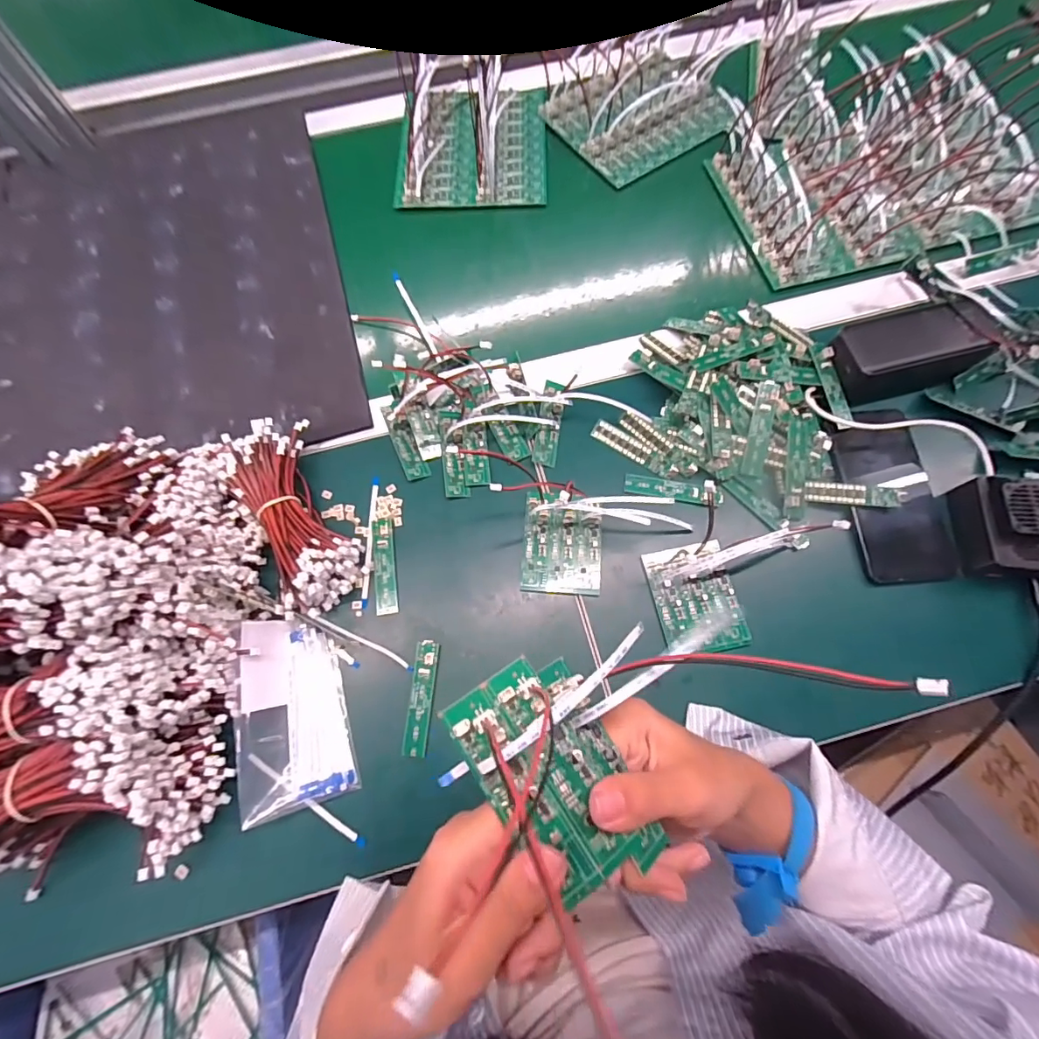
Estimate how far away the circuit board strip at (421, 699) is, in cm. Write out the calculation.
Opposite edges: (429, 640), (414, 758)
Physical size ≈ 9.5 cm
Apparent size = √((429 − 414)² + (758 − 640)²) = 119 px
Focal length ≈ 490 px
Distance = focal length × physical size / apparent size = 490 × 9.5 / 119 = 39.1 cm
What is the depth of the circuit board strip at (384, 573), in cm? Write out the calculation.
Opposite edges: (381, 518), (387, 615)
Physical size ≈ 8.4 cm
Apparent size = √((387 − 381)² + (615 − 518)²) = 97 px
Distance = focal length × physical size / apparent size = 490 × 8.4 / 97 = 42.4 cm
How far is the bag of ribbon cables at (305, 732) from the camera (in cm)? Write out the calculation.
Opposite edges: (289, 621), (289, 814)
Physical size ≈ 14.8 cm
Apparent size = 814 − 621 = 193 px
Distance = focal length × physical size / apparent size = 490 × 14.8 / 193 = 37.6 cm
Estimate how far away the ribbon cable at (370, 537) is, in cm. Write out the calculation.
Opposite edges: (374, 481), (366, 607)
Physical size ≈ 11.2 cm
Apparent size = √((374 − 366)² + (607 − 481)²) = 126 px
Distance = focal length × physical size / apparent size = 490 × 11.2 / 126 = 43.6 cm
